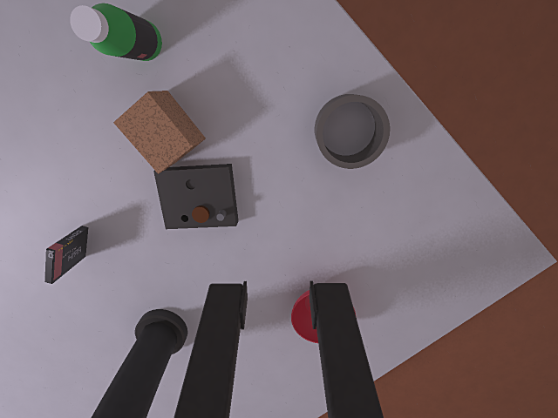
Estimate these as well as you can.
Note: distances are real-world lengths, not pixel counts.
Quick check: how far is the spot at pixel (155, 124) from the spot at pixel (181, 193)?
roughly 11.5 centimetres
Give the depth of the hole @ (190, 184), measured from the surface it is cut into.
roughly 0.4 centimetres
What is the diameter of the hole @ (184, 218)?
roughly 1.1 centimetres
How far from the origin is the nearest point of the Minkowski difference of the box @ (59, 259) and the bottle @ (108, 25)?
roughly 27.6 centimetres
